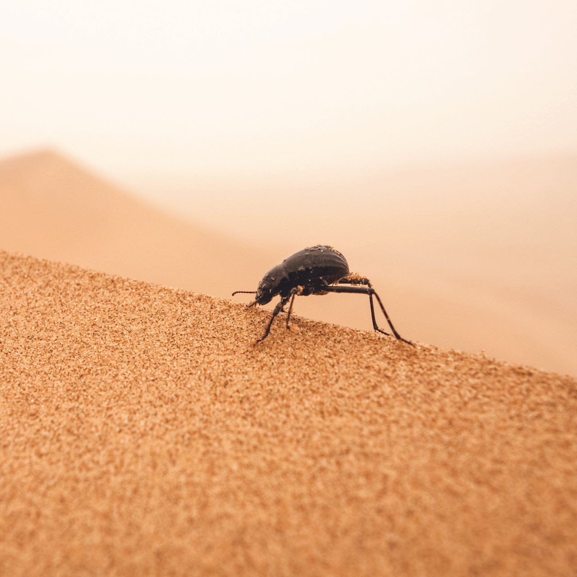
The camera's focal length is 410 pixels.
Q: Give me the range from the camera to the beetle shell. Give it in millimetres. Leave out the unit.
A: 82
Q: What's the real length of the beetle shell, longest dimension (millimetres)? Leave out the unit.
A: 19
